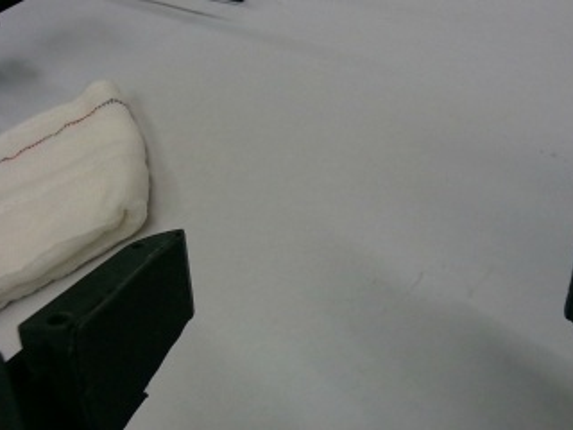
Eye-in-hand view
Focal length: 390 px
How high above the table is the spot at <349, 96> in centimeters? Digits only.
0.0
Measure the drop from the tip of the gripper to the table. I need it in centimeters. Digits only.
4.1
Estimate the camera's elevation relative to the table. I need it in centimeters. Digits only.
13.4
